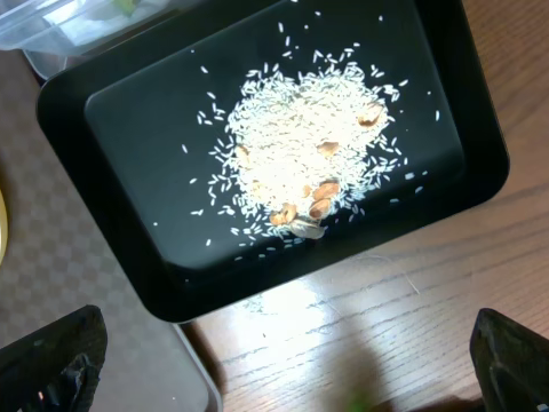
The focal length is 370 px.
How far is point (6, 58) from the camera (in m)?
0.264
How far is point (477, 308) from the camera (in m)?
0.310
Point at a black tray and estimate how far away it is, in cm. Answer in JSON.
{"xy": [120, 104], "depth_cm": 27.1}
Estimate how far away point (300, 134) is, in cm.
27.2
